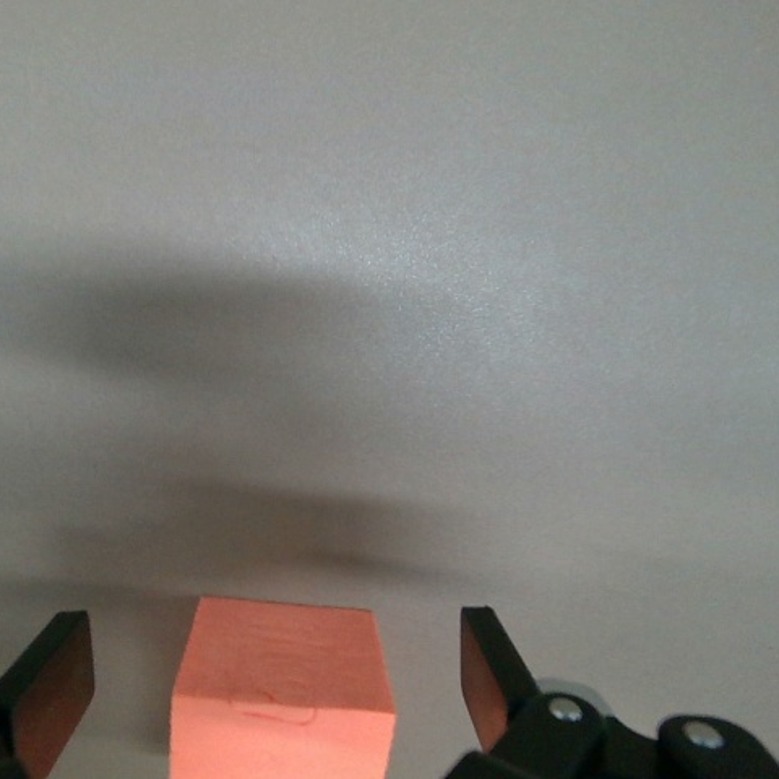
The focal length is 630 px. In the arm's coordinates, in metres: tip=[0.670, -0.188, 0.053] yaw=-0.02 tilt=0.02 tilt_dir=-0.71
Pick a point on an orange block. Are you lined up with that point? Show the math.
Orange block: pixel (279, 688)
Where the gripper would land: (283, 540)
Gap right in the image ~ -0.001 m
Gap up in the image ~ -0.029 m
Image right, in the arm's axes = (cos(yaw), sin(yaw)) = (cos(-0.02), sin(-0.02)) = (1.000, -0.020)
Image up, in the arm's axes = (-sin(yaw), cos(yaw)) = (0.020, 1.000)
Move = gap right * image right + gap up * image up = -0.001 * (1.000, -0.020) + (-0.029) * (0.020, 1.000) = (-0.002, -0.029) m
New position = tip + move = (0.670, -0.188) + (-0.002, -0.029) = (0.668, -0.217) m
Length of the move = sqrt((-0.002)**2 + (-0.029)**2) = 0.029 m
Lined up (within 0.02 m)? 0.029 >= 0.02, so no
